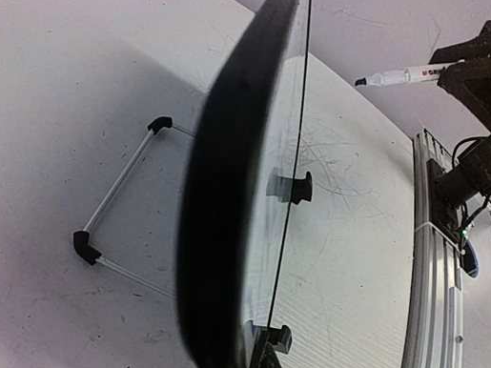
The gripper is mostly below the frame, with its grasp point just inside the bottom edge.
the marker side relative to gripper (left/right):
right
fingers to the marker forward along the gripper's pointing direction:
4.9 in
